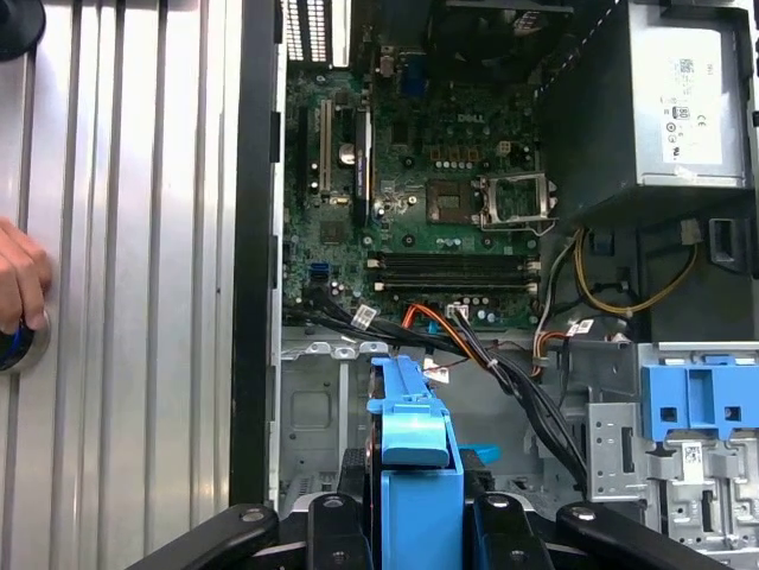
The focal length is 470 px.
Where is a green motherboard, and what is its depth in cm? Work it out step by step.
Pixel: (422, 238)
Edge pixels: (405, 308), (418, 84)
Apparent size = √((418 − 405)² + (308 − 84)²) = 224 px
Real size ≈ 21.3 cm
Depth = focal length × real size ÷ apparent size = 470 × 21.3 ÷ 224 = 44.7 cm
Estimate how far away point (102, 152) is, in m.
0.441
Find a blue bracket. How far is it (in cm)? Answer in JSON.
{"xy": [709, 397], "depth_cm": 28.8}
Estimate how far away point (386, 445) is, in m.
0.119
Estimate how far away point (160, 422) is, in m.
0.424
